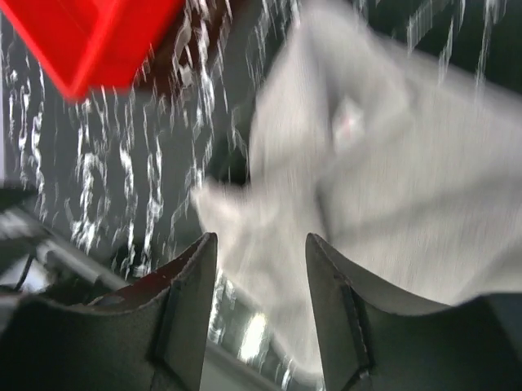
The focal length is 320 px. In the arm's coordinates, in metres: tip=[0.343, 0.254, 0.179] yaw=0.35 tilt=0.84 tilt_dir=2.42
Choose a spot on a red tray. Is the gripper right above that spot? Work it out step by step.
Red tray: at (91, 44)
Spot straight below the gripper: (347, 194)
Gap right in the image ≈ -0.230 m
Gap up in the image ≈ 0.145 m
Image right, in the arm's axes = (cos(yaw), sin(yaw)) = (cos(0.35), sin(0.35)) = (0.939, 0.343)
Image up, in the arm's axes = (-sin(yaw), cos(yaw)) = (-0.343, 0.939)
Move = gap right × image right + gap up × image up = -0.230 × (0.939, 0.343) + 0.145 × (-0.343, 0.939) = (-0.266, 0.057) m
Goal = tip + move = (0.343, 0.254) + (-0.266, 0.057) = (0.077, 0.311) m
Distance to move = √((-0.266)² + 0.057²) = 0.272 m
Lined up (within 0.02 m)? 0.272 ≥ 0.02, so no
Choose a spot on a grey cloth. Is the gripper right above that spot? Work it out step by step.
Grey cloth: at (418, 201)
Spot straight below the gripper: (347, 194)
Gap right in the image ≈ 0.059 m
Gap up in the image ≈ -0.002 m
Image right, in the arm's axes = (cos(yaw), sin(yaw)) = (cos(0.35), sin(0.35)) = (0.939, 0.343)
Image up, in the arm's axes = (-sin(yaw), cos(yaw)) = (-0.343, 0.939)
Move = gap right × image right + gap up × image up = 0.059 × (0.939, 0.343) + (-0.002) × (-0.343, 0.939) = (0.056, 0.018) m
Goal = tip + move = (0.343, 0.254) + (0.056, 0.018) = (0.399, 0.272) m
Distance to move = √(0.056² + 0.018²) = 0.059 m
Lined up (within 0.02 m)? 0.059 ≥ 0.02, so no
